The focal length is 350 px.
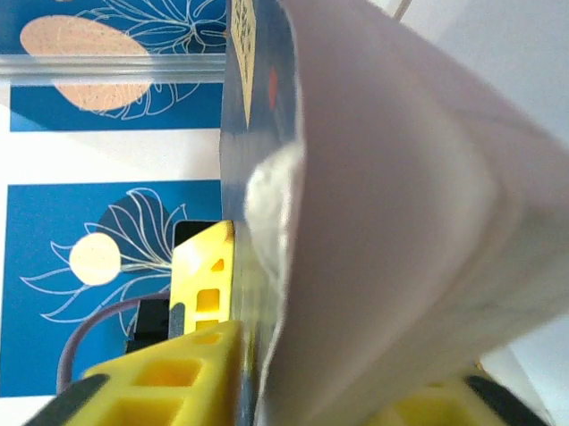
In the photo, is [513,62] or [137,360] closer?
[137,360]

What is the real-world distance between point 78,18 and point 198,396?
0.708m

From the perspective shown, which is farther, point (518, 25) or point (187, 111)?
point (187, 111)

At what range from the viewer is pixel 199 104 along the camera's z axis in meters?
0.725

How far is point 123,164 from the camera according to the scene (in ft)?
2.283

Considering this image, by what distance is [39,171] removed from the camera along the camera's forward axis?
0.677 m

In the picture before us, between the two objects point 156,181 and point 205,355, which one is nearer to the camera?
point 205,355

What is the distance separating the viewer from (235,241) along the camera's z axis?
141mm

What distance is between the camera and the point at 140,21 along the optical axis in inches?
23.41

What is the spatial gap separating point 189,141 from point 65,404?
70.0 cm

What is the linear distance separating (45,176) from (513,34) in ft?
2.519

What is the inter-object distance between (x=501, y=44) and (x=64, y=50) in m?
0.718

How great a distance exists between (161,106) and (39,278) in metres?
0.405

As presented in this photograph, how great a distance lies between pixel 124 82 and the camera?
714mm

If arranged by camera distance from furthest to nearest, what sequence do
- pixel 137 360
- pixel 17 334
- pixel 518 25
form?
pixel 17 334, pixel 518 25, pixel 137 360

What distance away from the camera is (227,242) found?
0.140 metres

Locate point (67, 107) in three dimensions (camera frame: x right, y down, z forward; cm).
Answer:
(-43.8, -21.3, 70.0)

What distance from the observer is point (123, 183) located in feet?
2.265

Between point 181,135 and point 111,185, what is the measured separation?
169 mm

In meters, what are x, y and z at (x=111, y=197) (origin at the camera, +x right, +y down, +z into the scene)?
(-0.340, -0.030, 0.684)

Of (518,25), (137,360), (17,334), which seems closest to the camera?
(137,360)

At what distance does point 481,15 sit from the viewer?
1.123 ft

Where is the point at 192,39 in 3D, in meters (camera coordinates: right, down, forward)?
(-0.171, -0.324, 0.650)
